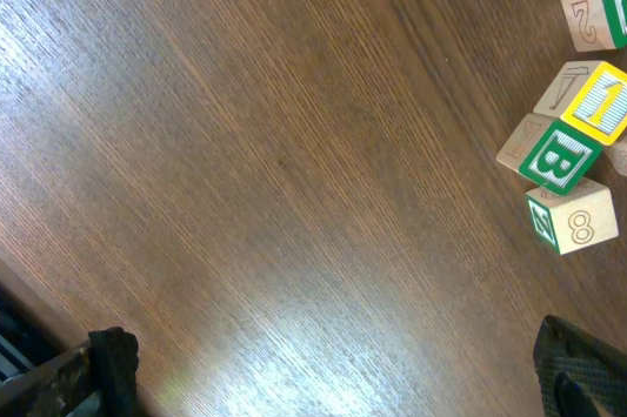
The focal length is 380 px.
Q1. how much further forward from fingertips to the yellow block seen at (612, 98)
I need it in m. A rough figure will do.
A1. 0.11 m

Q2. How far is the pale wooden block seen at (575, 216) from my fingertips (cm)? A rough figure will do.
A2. 17 cm

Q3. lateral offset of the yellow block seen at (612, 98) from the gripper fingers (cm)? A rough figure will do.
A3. Right by 14 cm

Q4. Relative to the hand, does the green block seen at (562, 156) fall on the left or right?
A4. Right

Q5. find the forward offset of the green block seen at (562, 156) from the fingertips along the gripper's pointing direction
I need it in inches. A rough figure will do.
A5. 4 in

